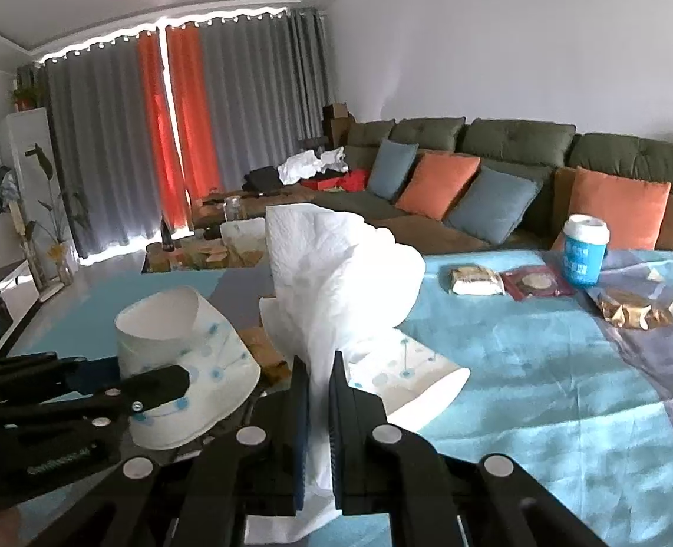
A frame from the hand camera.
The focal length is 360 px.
[request] Could you estimate how far the spot at pixel (157, 362) is from the camera? Answer in m. Reply in plain English.
[reply] Seen from the camera, the spot at pixel (157, 362) lies at a depth of 0.14 metres.
[request] Roughly how far is the spot at pixel (348, 26) from the spot at pixel (157, 362) in the actual scene? Answer in m. Reply in plain English.
[reply] The distance separating the spot at pixel (348, 26) and the spot at pixel (157, 362) is roughly 3.87 metres.
[request] Say how far the spot at pixel (286, 74) is from the spot at pixel (552, 235). Answer in m. Reply in plain English.
[reply] distance from the spot at pixel (286, 74) to the spot at pixel (552, 235) is roughly 3.25 metres
[request] Range to the spot at pixel (348, 26)? Answer in m. Reply in plain English.
[reply] In camera coordinates, the spot at pixel (348, 26) has a depth of 3.05 metres.
[request] Could you estimate how much farther the spot at pixel (583, 81) is from the camera than the spot at pixel (263, 457)? Answer in m. Reply in plain English.
[reply] Taking the spot at pixel (263, 457) as the reference, the spot at pixel (583, 81) is farther away by 1.18 metres.
